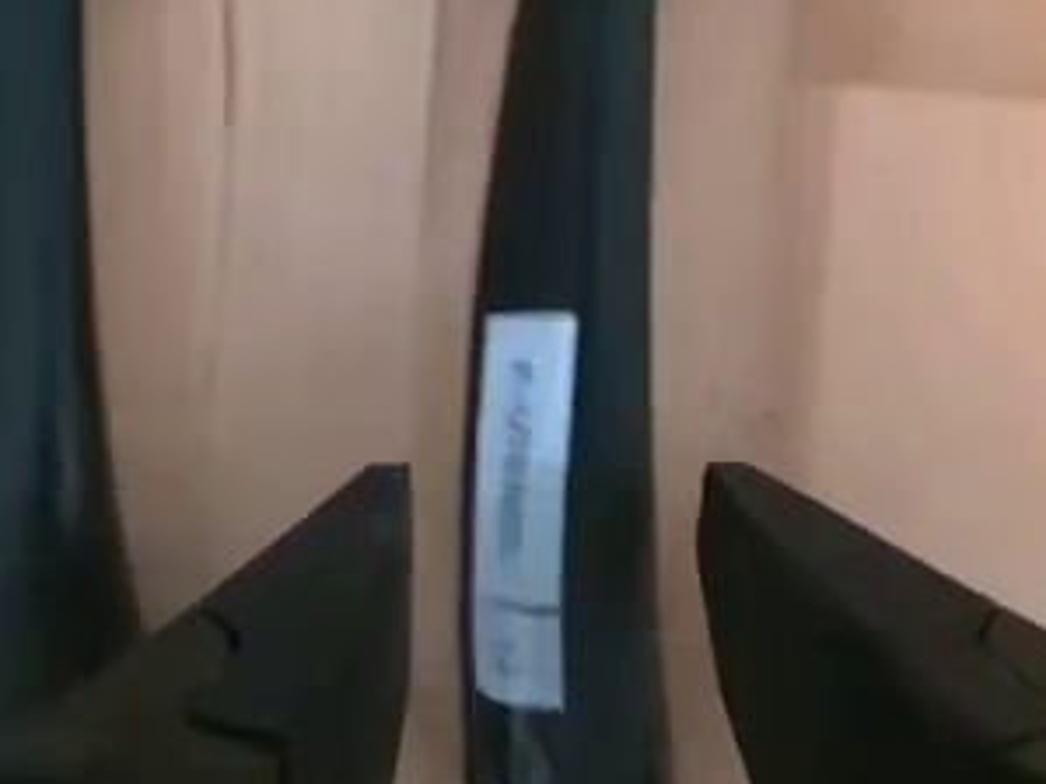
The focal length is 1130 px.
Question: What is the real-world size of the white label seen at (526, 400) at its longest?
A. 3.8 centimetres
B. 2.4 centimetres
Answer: A.

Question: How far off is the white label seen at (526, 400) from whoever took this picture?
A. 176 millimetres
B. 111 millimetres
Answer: B.

